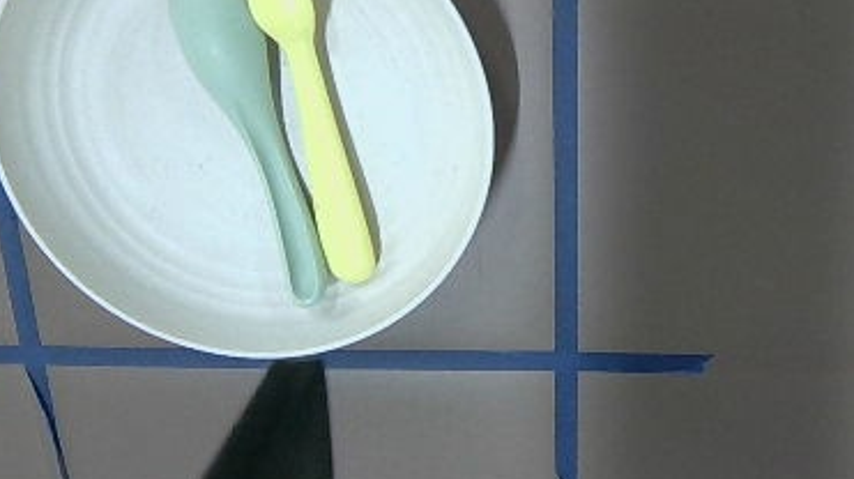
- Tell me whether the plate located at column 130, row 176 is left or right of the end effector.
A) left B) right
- A
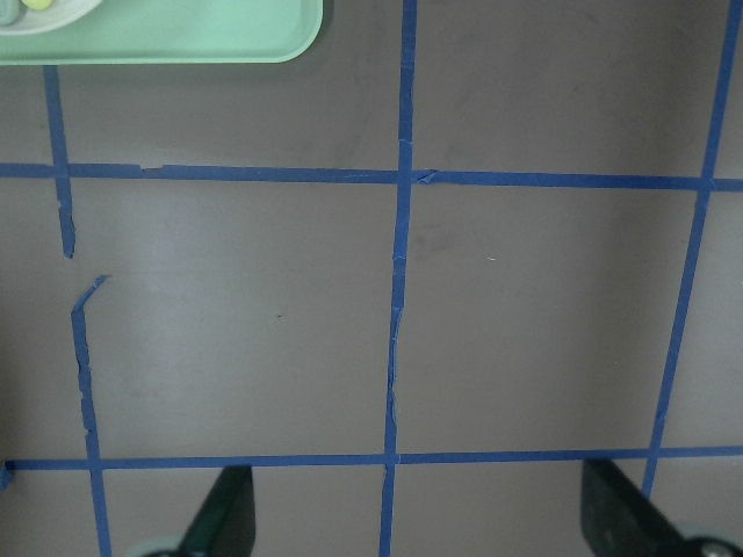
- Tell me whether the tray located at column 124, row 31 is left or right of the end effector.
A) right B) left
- B
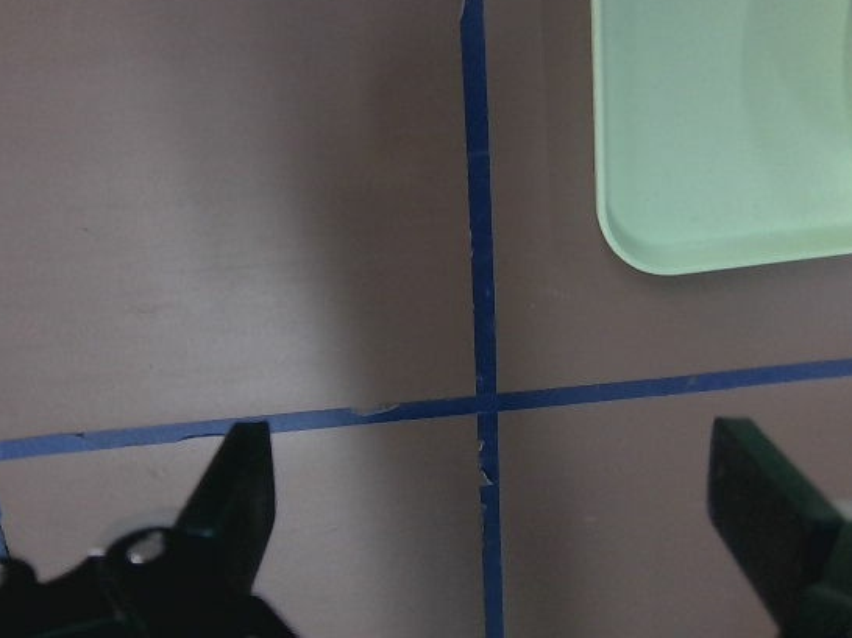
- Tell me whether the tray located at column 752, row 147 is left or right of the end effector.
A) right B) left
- A
